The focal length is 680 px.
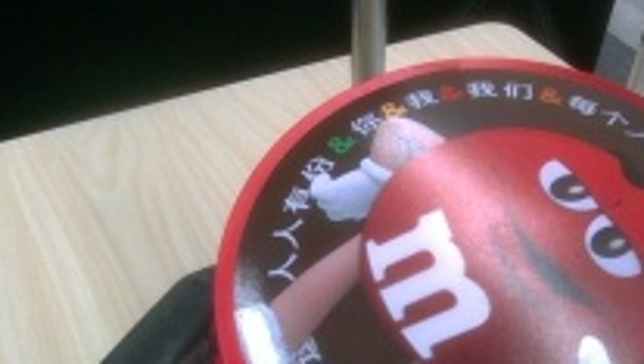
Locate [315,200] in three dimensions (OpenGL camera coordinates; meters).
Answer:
(0.000, -0.002, -0.082)

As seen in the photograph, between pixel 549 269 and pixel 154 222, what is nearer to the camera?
pixel 549 269

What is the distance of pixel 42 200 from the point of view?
43.3cm

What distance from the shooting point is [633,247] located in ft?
0.245

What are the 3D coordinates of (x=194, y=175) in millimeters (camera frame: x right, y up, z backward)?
(-79, 3, -448)

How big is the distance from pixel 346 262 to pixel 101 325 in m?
0.309

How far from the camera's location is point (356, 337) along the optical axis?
0.234 ft

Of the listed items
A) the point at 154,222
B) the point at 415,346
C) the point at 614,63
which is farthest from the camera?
the point at 614,63

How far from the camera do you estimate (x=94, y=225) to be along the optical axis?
41.4 cm

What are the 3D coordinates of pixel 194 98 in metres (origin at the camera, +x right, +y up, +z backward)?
(-0.090, 0.059, -0.516)

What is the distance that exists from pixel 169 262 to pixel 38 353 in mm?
80

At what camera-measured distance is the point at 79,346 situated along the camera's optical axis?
346 millimetres

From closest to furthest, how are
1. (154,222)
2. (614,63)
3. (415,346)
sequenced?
1. (415,346)
2. (154,222)
3. (614,63)

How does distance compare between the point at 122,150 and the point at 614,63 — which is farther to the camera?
the point at 614,63

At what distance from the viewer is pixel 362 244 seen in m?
0.078

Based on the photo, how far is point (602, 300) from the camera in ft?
0.233

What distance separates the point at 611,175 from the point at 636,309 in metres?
0.018

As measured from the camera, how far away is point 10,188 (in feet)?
1.453

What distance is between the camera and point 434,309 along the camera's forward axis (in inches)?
2.83

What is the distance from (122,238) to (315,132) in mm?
339
